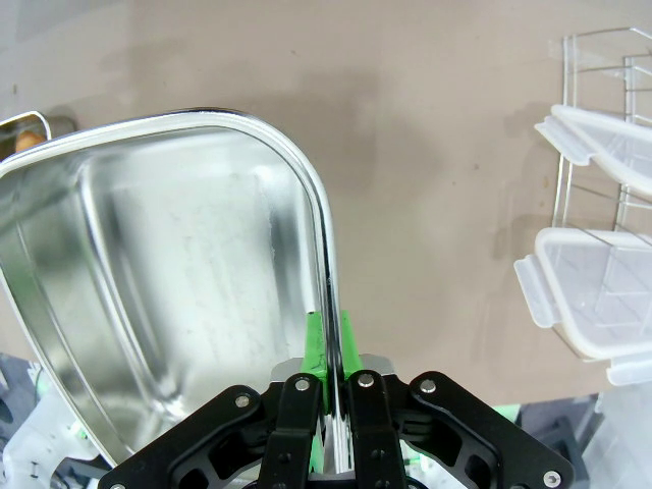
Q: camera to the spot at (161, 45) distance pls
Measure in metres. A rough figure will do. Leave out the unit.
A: 0.29
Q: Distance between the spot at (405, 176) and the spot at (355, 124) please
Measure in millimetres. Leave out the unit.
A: 66
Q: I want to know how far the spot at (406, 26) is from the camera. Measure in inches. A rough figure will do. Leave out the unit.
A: 11
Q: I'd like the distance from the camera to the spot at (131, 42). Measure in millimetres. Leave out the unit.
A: 290
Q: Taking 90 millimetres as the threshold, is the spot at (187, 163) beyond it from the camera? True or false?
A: True
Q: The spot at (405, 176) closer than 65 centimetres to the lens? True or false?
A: True
